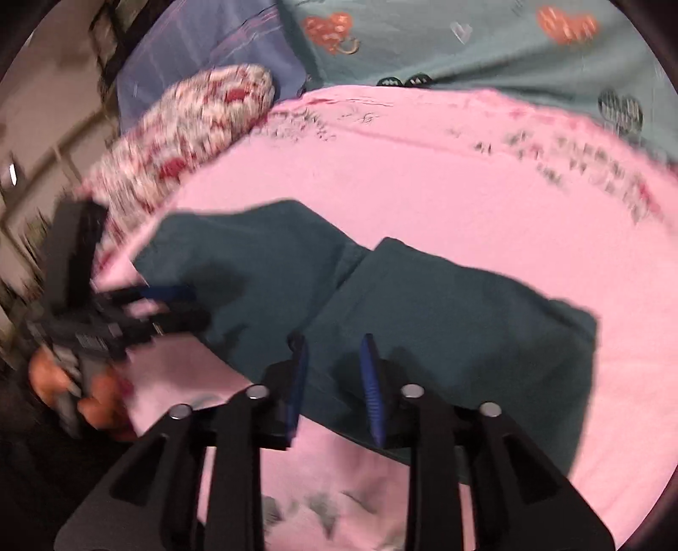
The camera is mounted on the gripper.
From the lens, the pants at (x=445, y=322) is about fifteen centimetres away.
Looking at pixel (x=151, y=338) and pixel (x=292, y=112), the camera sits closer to pixel (x=151, y=338).
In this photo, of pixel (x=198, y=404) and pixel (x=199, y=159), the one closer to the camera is pixel (x=198, y=404).
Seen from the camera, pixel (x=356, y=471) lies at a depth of twelve centimetres.
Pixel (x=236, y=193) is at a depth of thirty-nine centimetres.
